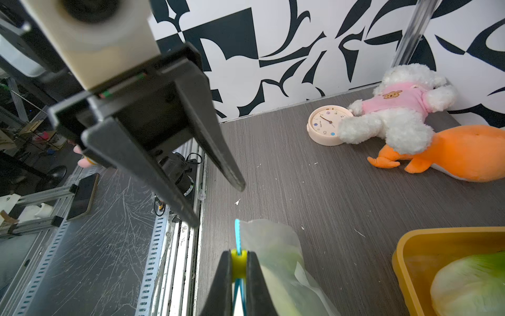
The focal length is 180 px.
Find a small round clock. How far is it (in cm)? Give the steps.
Pixel: (325, 119)
Opposite edges: (320, 144), (335, 105)
Apparent size = √((335 - 320)² + (144 - 105)²) = 42 px
Physical size ≈ 13.1 cm
Distance = focal length · physical size / apparent size = 180 · 13.1 / 42 = 56.1 cm
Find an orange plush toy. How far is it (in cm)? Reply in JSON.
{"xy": [451, 155], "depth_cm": 35.1}
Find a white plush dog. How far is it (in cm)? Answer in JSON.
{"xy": [411, 93], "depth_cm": 42.5}
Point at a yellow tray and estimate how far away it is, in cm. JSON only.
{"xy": [428, 249], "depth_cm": 32.0}
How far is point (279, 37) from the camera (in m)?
0.547
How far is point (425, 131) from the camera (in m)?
0.339
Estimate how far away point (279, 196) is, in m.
0.474
